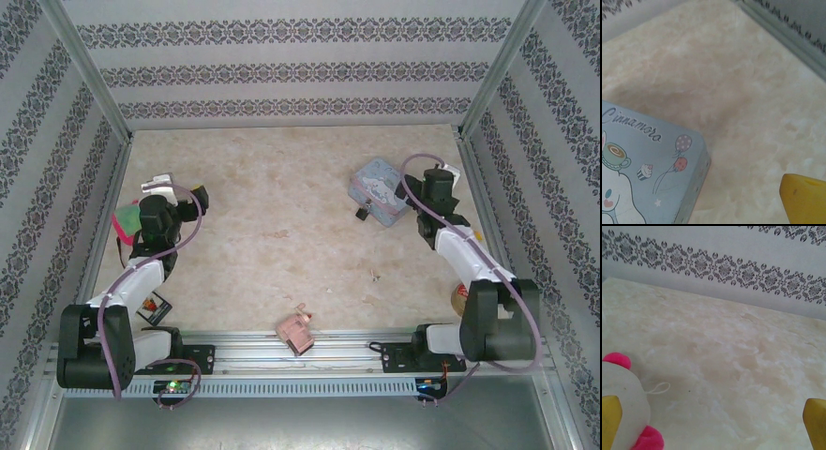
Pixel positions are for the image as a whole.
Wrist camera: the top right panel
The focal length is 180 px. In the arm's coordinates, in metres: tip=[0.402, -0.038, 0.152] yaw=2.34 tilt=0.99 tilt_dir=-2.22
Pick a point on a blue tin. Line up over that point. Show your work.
Blue tin: pixel (628, 154)
Where the gripper would land: (718, 203)
Gap right in the image ≈ -0.077 m
Gap up in the image ≈ 0.041 m
Image right, in the arm's axes = (cos(yaw), sin(yaw)) = (cos(2.34), sin(2.34)) = (-0.696, 0.718)
Image up, in the arm's axes = (-sin(yaw), cos(yaw)) = (-0.718, -0.696)
Move = gap right × image right + gap up × image up = -0.077 × (-0.696, 0.718) + 0.041 × (-0.718, -0.696) = (0.024, -0.084) m
Target = tip + move = (0.402, -0.038) + (0.024, -0.084) = (0.426, -0.122) m
Distance to move = √(0.024² + (-0.084)²) = 0.087 m
Lined up before moving (within 0.02 m)? 0.087 ≥ 0.02, so no
